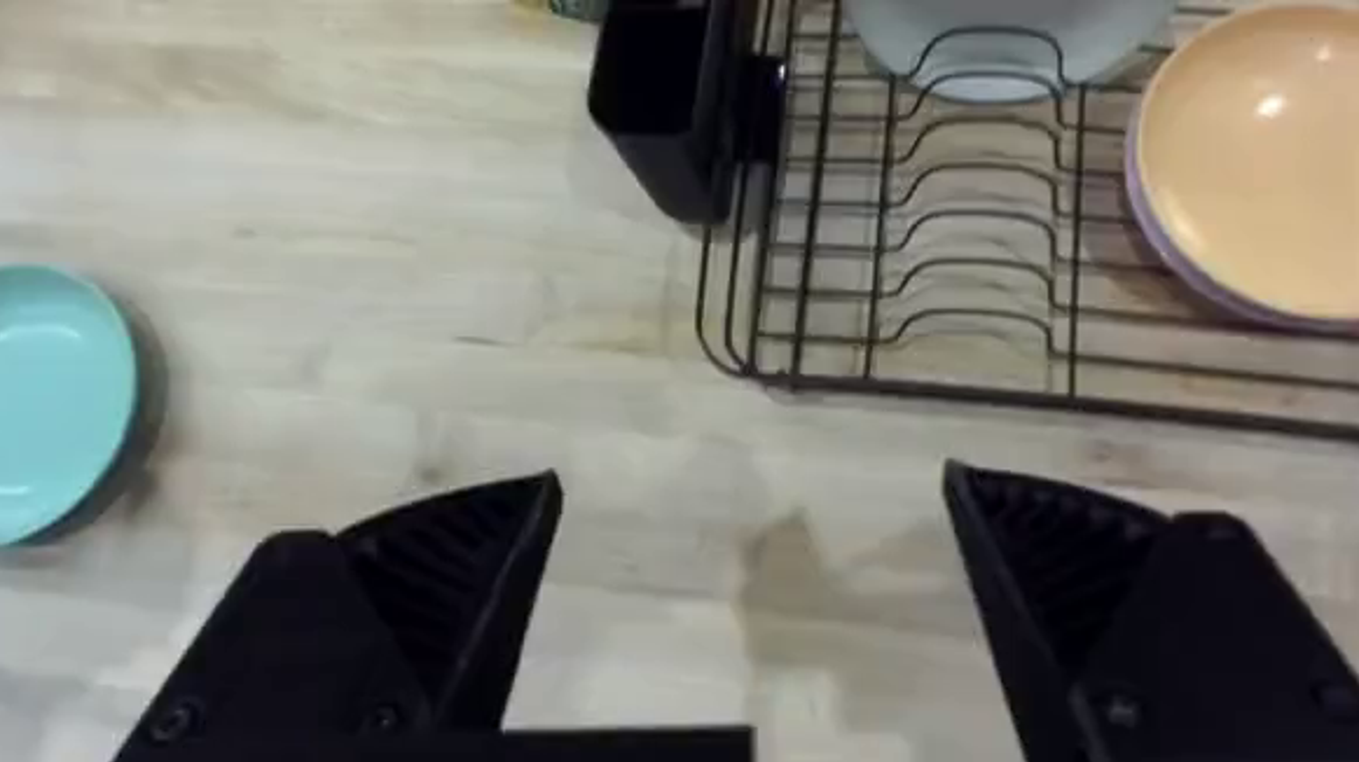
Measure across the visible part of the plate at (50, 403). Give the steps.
Real span ≈ 15.3 cm
Edges: (59, 272), (59, 517)
Span in the image = 517 - 272 = 245 px
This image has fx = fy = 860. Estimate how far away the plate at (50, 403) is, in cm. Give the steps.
Distance = focal length · real span / span in the image = 860 · 15.3 / 245 = 53.7 cm
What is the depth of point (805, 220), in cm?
51.1
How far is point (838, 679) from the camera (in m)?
0.458
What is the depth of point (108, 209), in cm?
56.2
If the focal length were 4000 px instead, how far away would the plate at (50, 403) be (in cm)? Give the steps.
Distance = focal length · real span / span in the image = 4000 · 15.3 / 245 = 249.8 cm
